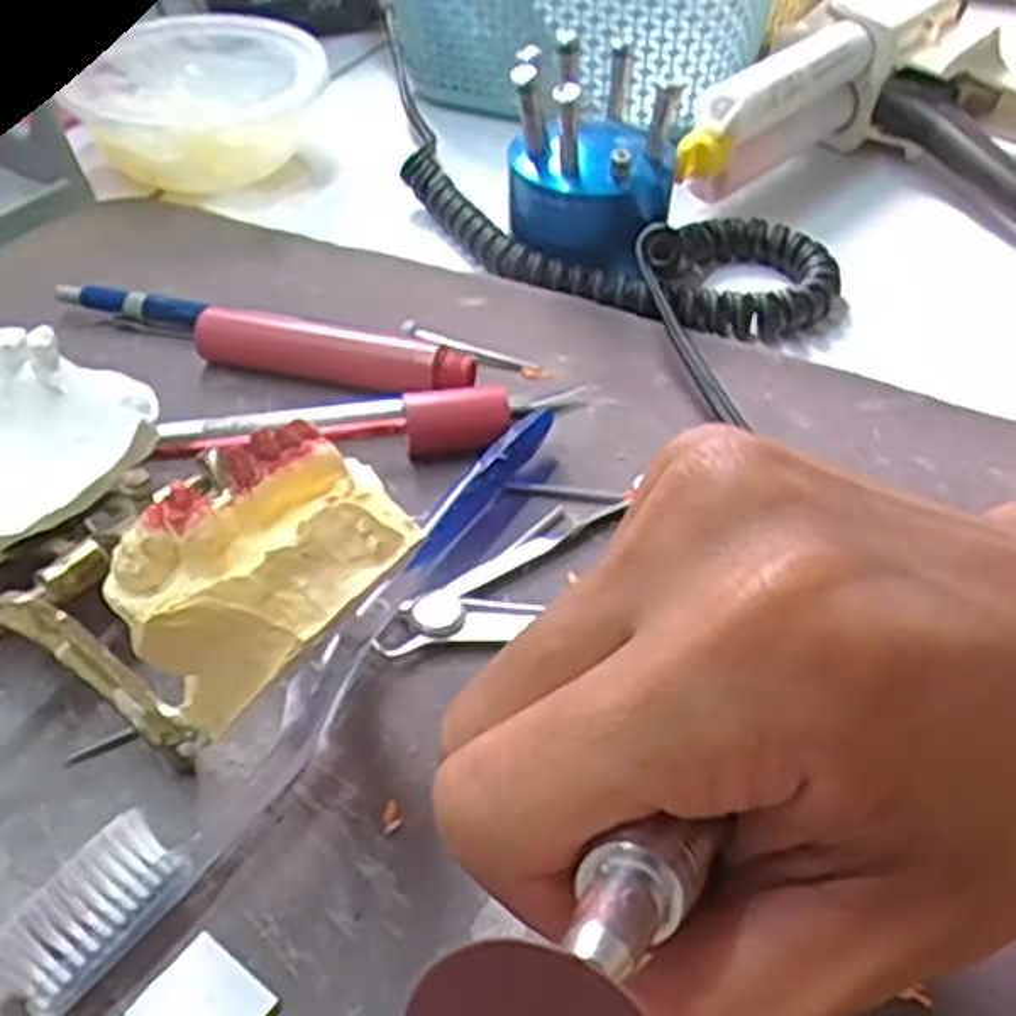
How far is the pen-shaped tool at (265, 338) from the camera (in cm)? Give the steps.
Edges: (59, 299), (477, 373)
Physical size parallel to the image plane ≈ 13.3 cm
Size in the image = √((477 − 59)² + (373 − 299)²) = 424 px
Focal length ≈ 1080 px
Distance from the camera = focal length × physical size ÷ size in the image = 1080 × 13.3 ÷ 424 = 33.9 cm
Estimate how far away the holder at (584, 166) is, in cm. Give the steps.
Edges: (573, 30), (573, 265)
Physical size parallel to the image plane ≈ 8.1 cm
Size in the image = 265 − 30 = 235 px
Distance from the camera = focal length × physical size ÷ size in the image = 1080 × 8.1 ÷ 235 = 37.2 cm
